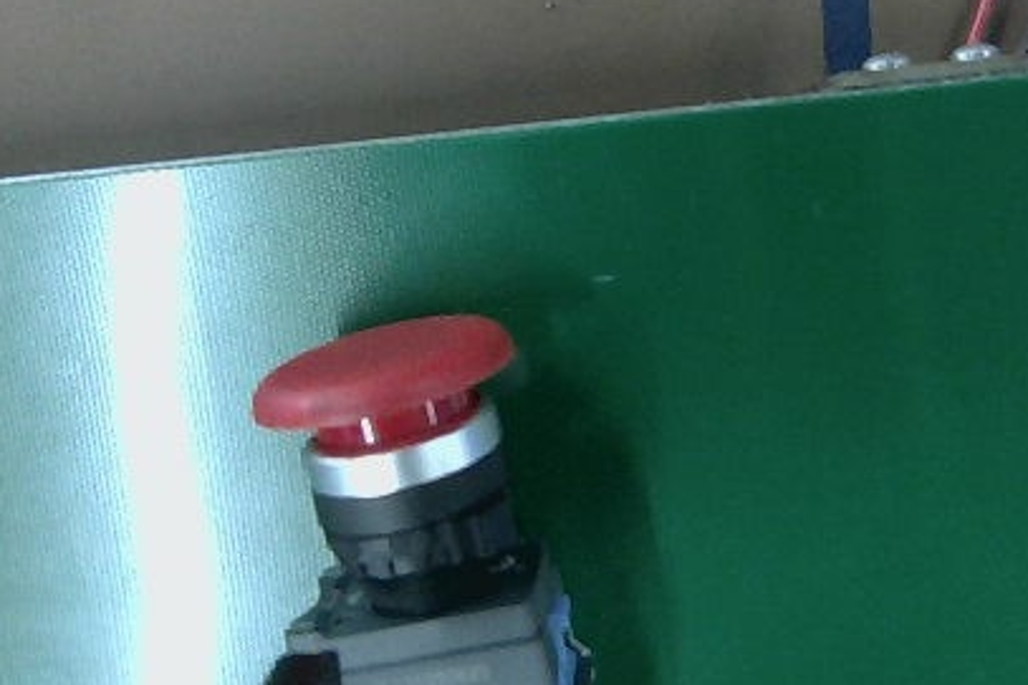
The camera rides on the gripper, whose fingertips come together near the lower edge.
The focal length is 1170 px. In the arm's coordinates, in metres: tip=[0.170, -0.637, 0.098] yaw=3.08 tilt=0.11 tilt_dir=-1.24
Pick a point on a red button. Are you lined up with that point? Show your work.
Red button: at (385, 387)
Going straight down, the gripper lands at: (686, 594)
Offset right in the image ≈ -0.043 m
Offset up in the image ≈ 0.038 m
Image right, in the arm's axes = (cos(yaw), sin(yaw)) = (cos(3.08), sin(3.08)) = (-0.998, 0.062)
Image up, in the arm's axes = (-sin(yaw), cos(yaw)) = (-0.062, -0.998)
Move = offset right × image right + offset up × image up = -0.043 × (-0.998, 0.062) + 0.038 × (-0.062, -0.998) = (0.041, -0.041) m
New position = tip + move = (0.170, -0.637) + (0.041, -0.041) = (0.211, -0.678) m
Distance to move = √(0.041² + (-0.041)²) = 0.058 m
Lined up (within 0.02 m)? 0.058 ≥ 0.02, so no
